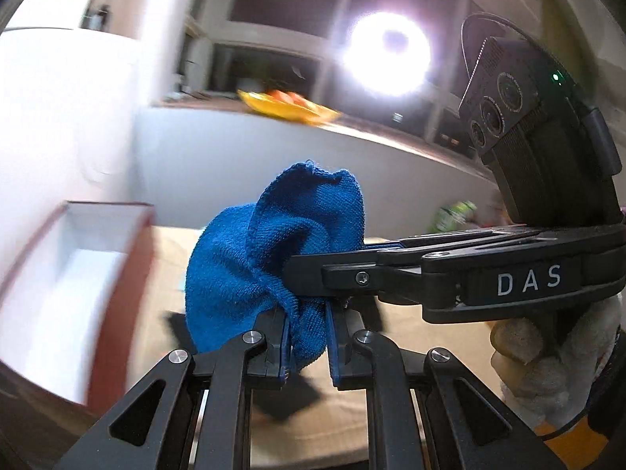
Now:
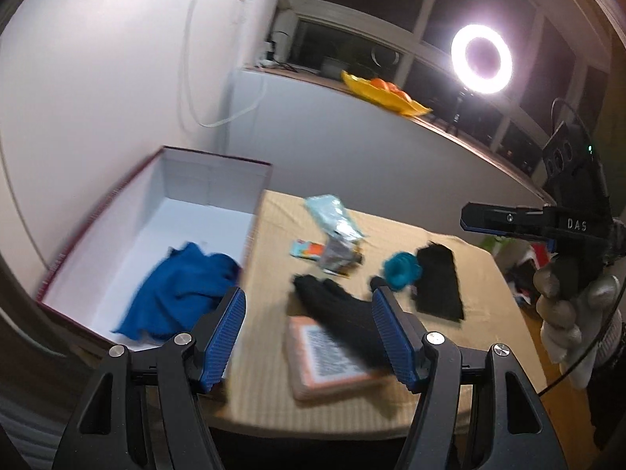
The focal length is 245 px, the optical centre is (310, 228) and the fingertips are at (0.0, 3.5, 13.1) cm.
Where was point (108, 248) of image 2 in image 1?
[31, 301]
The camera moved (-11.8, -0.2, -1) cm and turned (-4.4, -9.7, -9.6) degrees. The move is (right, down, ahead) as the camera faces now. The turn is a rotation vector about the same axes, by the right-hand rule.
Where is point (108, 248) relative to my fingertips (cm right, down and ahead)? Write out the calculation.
Match in image 1: (31, 301)
Lens distortion: too large to triangulate
Estimated depth: about 22.4 cm
Right of the camera: about -24.8 cm
Down from the camera: about 2.5 cm
From the fingertips = (right, down, depth) - fingertips = (-24.8, 2.5, 22.4) - (0.0, 3.5, 13.1) = (-24.8, -1.0, 9.3) cm
Between the fingers? no
